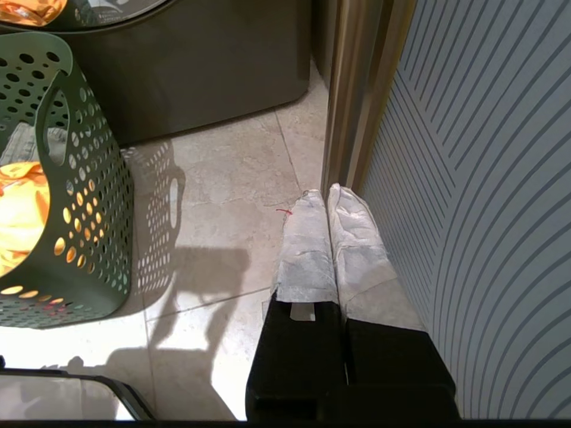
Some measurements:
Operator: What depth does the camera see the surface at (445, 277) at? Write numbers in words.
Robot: Thirty-four centimetres
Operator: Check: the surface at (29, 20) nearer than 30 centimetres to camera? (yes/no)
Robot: No
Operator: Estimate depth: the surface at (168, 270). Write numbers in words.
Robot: Seventy-one centimetres
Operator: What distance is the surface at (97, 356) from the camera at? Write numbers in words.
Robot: Sixty-five centimetres
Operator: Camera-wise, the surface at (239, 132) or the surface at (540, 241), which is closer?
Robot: The surface at (540, 241)
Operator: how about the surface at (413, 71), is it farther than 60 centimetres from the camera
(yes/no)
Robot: No
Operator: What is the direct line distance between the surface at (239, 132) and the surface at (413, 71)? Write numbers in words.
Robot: Fifty-seven centimetres
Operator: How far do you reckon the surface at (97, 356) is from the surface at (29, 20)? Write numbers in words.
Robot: Fifty-four centimetres
